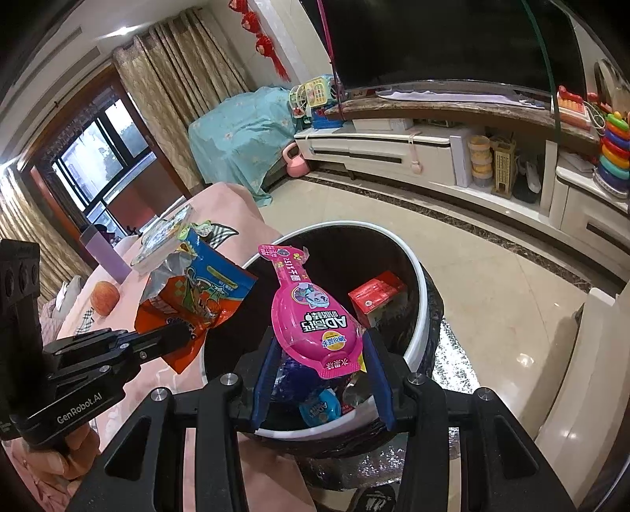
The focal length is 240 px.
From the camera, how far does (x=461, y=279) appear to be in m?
0.686

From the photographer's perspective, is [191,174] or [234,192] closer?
[234,192]

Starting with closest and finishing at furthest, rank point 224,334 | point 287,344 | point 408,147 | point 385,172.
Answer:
point 287,344 < point 224,334 < point 408,147 < point 385,172

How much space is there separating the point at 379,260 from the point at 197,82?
268.4cm

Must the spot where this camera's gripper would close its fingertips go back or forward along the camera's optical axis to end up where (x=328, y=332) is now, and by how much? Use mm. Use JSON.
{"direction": "back", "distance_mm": 20}

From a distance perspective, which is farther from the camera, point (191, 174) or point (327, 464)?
point (191, 174)

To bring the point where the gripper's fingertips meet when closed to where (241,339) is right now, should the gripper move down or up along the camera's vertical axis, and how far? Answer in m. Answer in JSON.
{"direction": "down", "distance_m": 0.037}

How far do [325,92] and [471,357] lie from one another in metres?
1.460

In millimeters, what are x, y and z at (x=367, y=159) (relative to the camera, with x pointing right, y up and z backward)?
(240, 558, -1117)

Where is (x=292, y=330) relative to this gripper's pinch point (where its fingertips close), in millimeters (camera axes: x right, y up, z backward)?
(-13, 9, 22)

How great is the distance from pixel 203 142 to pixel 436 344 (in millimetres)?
2183

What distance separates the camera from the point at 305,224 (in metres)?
1.264

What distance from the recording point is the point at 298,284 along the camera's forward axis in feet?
0.442

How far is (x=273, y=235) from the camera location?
45.9 cm

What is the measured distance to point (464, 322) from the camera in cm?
59.4

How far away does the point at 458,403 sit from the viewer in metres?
0.065

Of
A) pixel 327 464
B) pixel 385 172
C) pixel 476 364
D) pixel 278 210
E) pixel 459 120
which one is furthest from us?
pixel 278 210

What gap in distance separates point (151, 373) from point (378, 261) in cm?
30.9

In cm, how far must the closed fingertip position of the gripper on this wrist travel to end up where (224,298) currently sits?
7.5

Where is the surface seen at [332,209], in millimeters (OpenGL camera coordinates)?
(67, 322, -1257)

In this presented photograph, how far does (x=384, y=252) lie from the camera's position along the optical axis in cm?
21.4

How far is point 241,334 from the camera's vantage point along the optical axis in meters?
0.245

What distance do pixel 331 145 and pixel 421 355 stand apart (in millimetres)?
1374

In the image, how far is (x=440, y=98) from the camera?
2.126 feet

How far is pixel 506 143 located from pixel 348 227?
0.844 m

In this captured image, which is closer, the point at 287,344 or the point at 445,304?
the point at 287,344

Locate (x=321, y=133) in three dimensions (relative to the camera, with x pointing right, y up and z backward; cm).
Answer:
(0.7, 81.8, -128.3)
